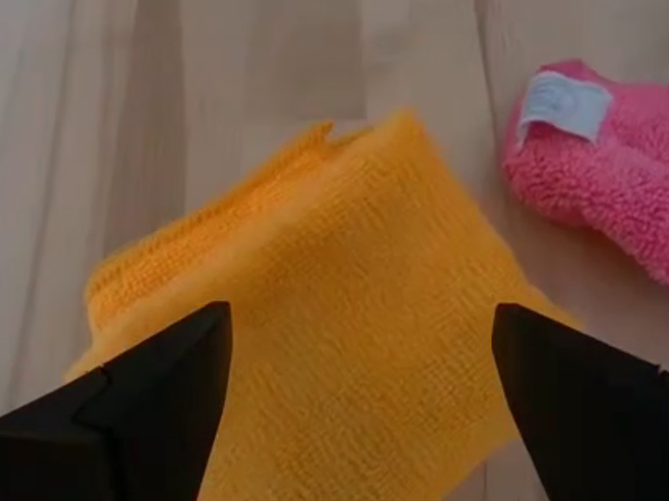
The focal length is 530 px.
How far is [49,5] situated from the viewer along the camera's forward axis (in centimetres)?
20.9

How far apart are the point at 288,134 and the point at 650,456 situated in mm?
152

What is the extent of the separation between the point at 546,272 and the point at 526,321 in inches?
3.38

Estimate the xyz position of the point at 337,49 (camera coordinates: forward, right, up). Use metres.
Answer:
(0.203, 0.001, 0.078)

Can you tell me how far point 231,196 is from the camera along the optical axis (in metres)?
0.155

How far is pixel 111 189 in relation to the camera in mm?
182

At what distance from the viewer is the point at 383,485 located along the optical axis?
0.122m

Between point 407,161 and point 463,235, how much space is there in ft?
0.073

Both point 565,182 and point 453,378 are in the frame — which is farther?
point 565,182

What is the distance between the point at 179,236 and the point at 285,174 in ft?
0.117

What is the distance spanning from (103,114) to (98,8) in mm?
51

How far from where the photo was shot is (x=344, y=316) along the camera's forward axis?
0.122 metres

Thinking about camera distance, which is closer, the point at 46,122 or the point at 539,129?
the point at 539,129

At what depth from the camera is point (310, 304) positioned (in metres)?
0.121

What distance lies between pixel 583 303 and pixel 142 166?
15.6 cm

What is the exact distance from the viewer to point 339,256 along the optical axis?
0.398ft

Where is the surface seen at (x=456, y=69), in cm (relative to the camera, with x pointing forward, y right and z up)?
(20.0, 4.7, 6.9)

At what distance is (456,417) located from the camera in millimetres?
124

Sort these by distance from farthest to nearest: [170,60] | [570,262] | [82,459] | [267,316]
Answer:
[170,60]
[570,262]
[267,316]
[82,459]

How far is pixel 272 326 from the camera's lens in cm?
12.0

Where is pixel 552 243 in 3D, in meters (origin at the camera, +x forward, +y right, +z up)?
(0.177, 0.073, 0.003)

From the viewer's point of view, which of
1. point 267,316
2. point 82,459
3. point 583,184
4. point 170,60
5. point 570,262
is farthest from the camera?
point 170,60

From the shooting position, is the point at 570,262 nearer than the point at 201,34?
Yes
